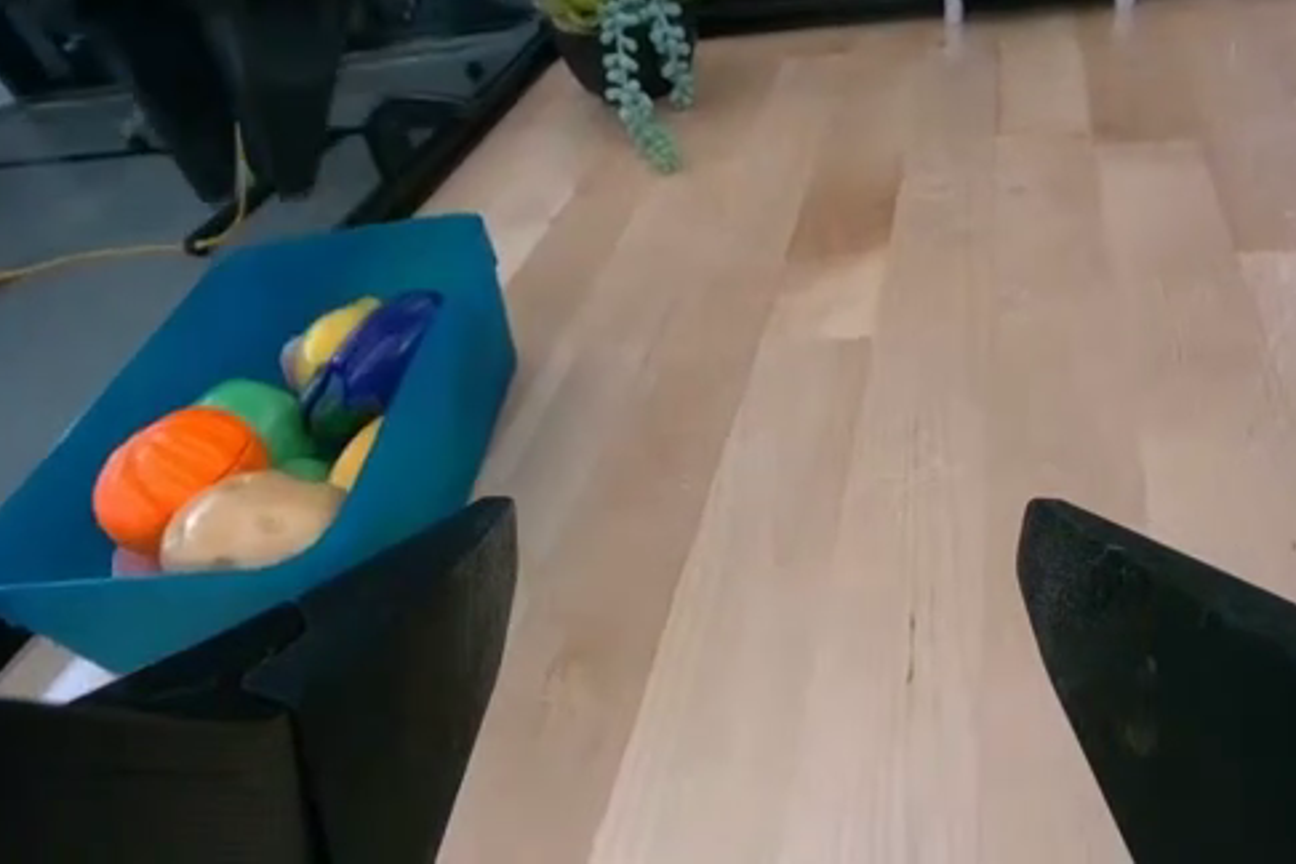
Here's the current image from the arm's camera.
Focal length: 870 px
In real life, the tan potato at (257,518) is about 0.047 metres long.
